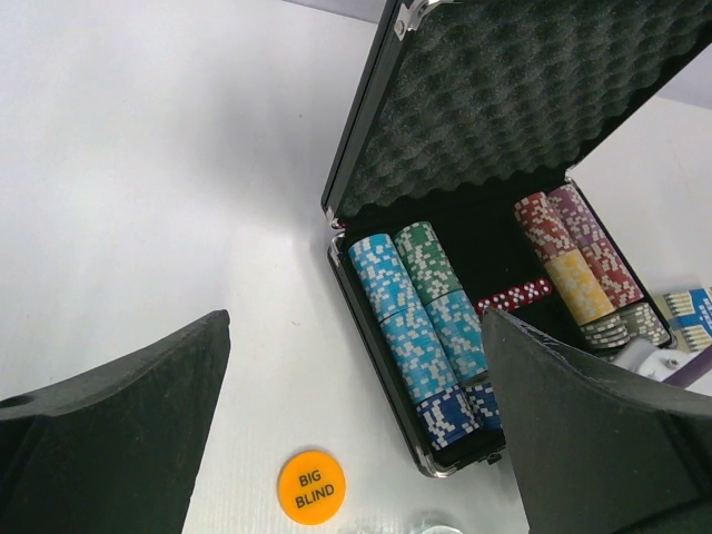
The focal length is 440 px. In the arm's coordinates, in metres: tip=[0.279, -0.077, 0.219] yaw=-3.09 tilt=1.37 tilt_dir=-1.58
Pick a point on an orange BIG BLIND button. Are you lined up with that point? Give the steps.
Orange BIG BLIND button: at (313, 481)
Spot straight below the gripper: (285, 417)
Offset right in the image ≈ 0.024 m
Offset up in the image ≈ -0.043 m
Image right, in the arm's axes = (cos(yaw), sin(yaw)) = (cos(-3.09), sin(-3.09)) = (-0.999, -0.052)
Image up, in the arm's axes = (-sin(yaw), cos(yaw)) = (0.052, -0.999)
Move = offset right * image right + offset up * image up = 0.024 * (-0.999, -0.052) + (-0.043) * (0.052, -0.999) = (-0.026, 0.042) m
Goal = tip + move = (0.279, -0.077) + (-0.026, 0.042) = (0.253, -0.035) m
Length of the move = sqrt((-0.026)^2 + 0.042^2) = 0.049 m
Lined up (within 0.02 m)? 0.049 >= 0.02, so no
